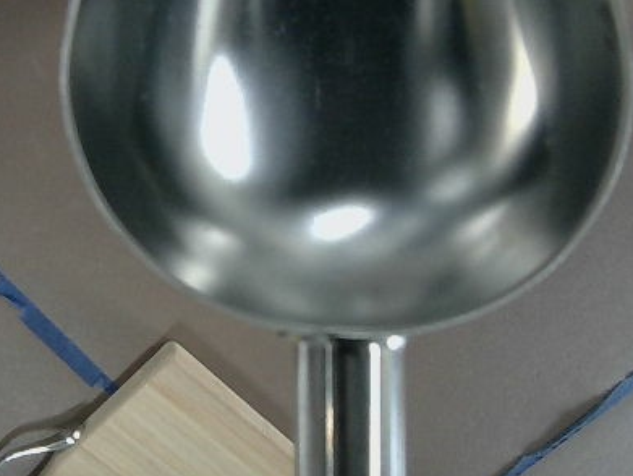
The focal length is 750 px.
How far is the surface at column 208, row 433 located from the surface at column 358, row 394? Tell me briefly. Approximately 279 mm.
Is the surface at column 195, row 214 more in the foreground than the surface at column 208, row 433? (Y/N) Y
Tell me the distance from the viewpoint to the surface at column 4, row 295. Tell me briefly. Somewhere near 344 mm.
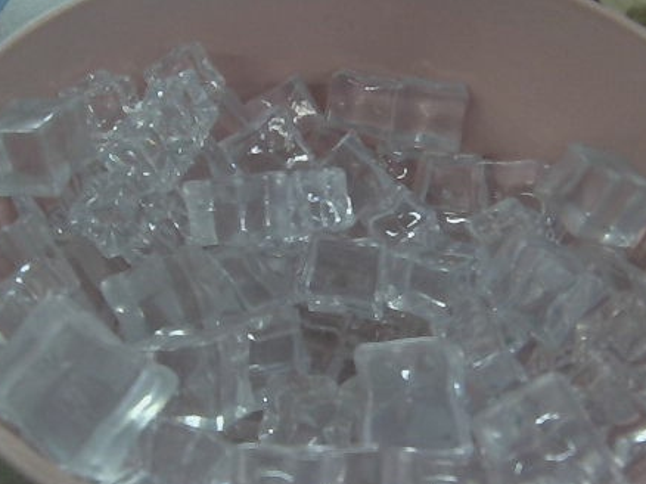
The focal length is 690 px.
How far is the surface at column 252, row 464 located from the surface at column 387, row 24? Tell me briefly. Approximately 165 mm.
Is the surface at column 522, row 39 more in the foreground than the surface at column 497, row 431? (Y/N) N
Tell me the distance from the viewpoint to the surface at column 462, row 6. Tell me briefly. Somewhere near 232 mm.
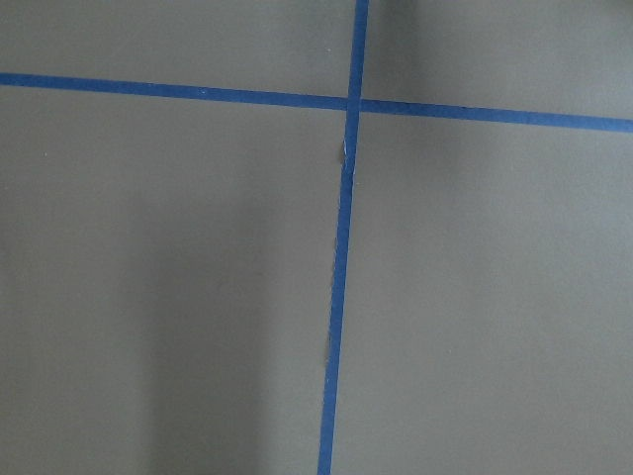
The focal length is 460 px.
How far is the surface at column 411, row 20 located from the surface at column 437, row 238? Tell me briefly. Approximately 174 mm.
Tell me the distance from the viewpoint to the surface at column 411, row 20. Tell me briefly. Somewhere near 361 mm.
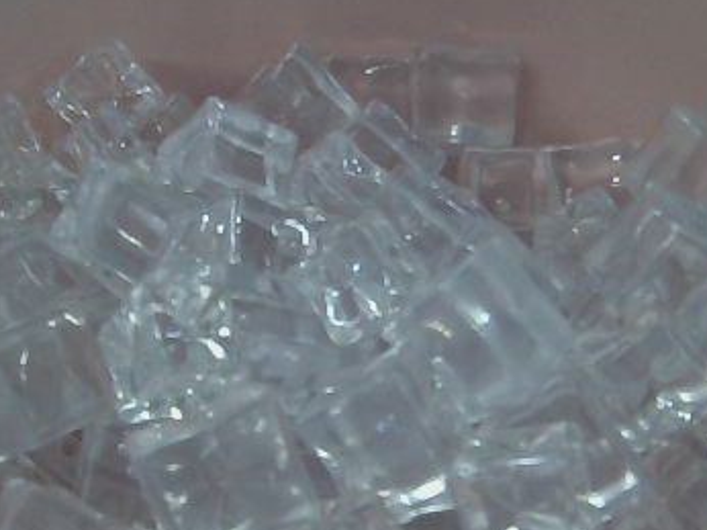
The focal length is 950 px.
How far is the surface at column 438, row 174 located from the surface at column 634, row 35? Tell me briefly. Approximately 52 mm.
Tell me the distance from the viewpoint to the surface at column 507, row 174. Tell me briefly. Somewhere near 230 mm.
